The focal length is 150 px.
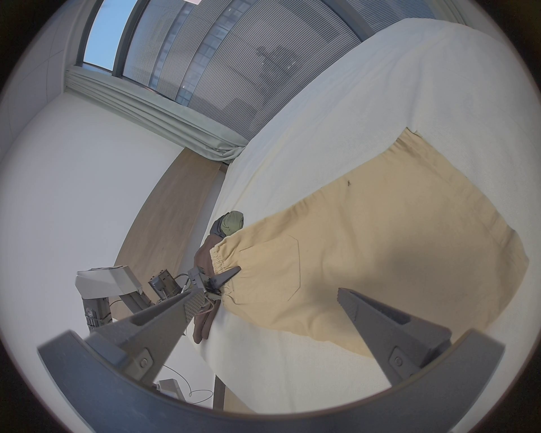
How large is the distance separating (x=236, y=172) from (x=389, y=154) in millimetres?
934

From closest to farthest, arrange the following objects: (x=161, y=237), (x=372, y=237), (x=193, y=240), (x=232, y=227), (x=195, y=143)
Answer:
(x=372, y=237), (x=232, y=227), (x=161, y=237), (x=193, y=240), (x=195, y=143)

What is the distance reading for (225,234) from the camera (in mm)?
574

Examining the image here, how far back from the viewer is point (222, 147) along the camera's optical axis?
119.4 centimetres

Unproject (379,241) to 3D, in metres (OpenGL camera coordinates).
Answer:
(0.134, -0.029, -0.151)

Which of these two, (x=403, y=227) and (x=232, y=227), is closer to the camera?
(x=403, y=227)

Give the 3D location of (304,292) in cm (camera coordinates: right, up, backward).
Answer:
(4.8, -10.6, -19.1)

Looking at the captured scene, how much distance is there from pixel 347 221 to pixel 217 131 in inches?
50.83

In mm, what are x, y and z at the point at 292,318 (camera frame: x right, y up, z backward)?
(32, -144, -181)

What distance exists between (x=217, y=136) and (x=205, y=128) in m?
0.12

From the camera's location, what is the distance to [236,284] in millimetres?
282

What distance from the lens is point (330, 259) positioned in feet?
0.62

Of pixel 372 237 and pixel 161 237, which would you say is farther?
pixel 161 237

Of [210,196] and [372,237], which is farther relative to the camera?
[210,196]

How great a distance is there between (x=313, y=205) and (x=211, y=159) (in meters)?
1.26

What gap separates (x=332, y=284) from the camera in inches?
6.62

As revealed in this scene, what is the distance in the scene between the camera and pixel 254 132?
48.91 inches

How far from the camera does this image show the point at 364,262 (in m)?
0.16

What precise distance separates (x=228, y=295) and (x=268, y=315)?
0.354 feet

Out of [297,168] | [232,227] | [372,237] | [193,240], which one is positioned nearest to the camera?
[372,237]

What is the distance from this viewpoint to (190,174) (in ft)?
3.65

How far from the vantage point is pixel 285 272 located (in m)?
0.23

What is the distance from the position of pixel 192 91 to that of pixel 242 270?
146.8cm
